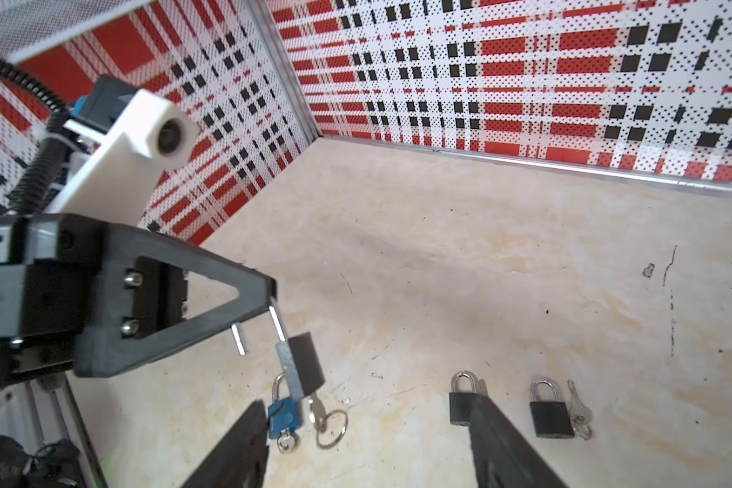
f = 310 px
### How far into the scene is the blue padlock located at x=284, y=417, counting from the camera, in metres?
0.371 m

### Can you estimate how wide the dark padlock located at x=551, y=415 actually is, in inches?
1.3 in

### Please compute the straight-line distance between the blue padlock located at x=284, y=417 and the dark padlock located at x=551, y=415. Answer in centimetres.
28.6 cm

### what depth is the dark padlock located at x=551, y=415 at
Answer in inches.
11.8 in

